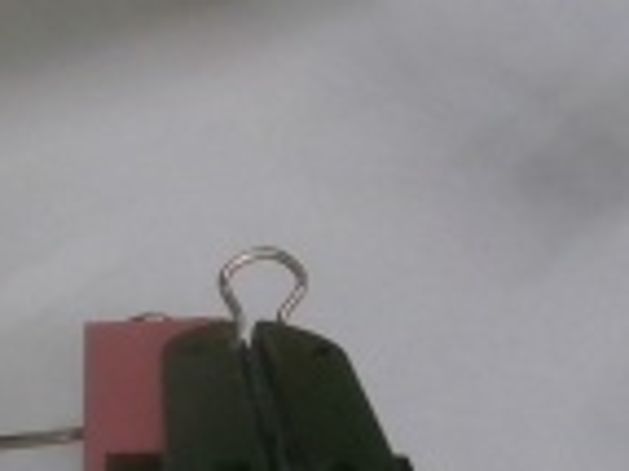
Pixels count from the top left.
depth of the spot at <538, 275> relative to the spot at <362, 367>, how much more
Give it in m. Reply in plain English.
0.065 m more distance.

From where the camera stands, is the spot at <596, 41> or the spot at <600, 451> closer? Reply in plain English.
The spot at <600, 451> sits closer.

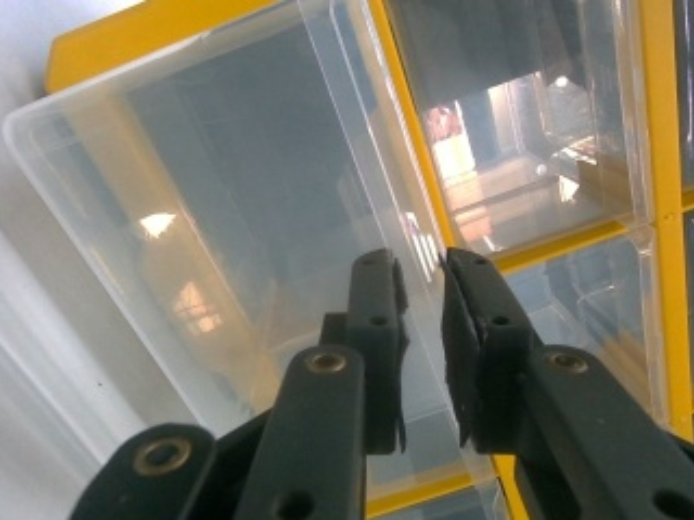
depth of the spot at <423, 271> relative to the spot at <191, 443>, how much more
Give it in m. Reply in plain English.
0.074 m more distance.

From where the camera stands, is the spot at <465, 40> or the spot at <402, 484> closer? Reply in plain English.
The spot at <465, 40> sits closer.

